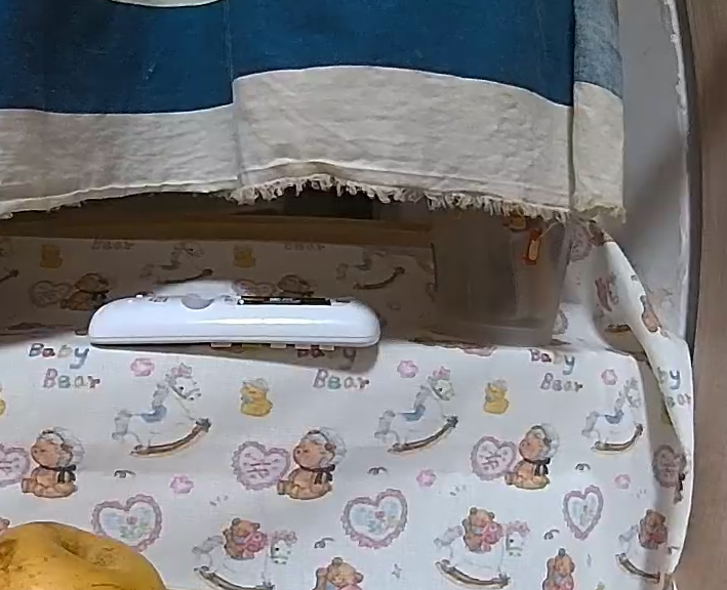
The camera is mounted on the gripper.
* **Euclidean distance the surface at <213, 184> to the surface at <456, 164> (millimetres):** 145
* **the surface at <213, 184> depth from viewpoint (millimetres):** 339
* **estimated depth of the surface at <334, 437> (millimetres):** 311
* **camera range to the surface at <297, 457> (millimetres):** 307
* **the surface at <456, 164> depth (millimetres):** 258
